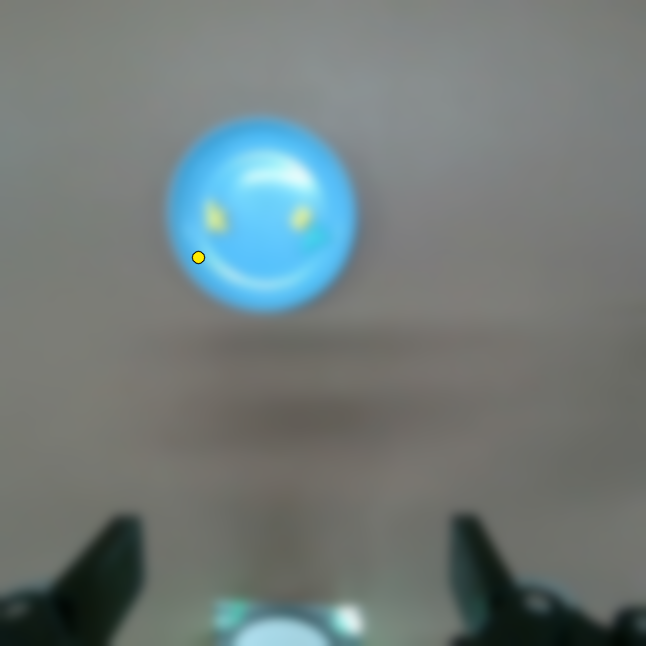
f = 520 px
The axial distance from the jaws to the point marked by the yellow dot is 41.4 centimetres.
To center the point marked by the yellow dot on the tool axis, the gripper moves 13.5 centimetres to the left and 10.4 centimetres up.
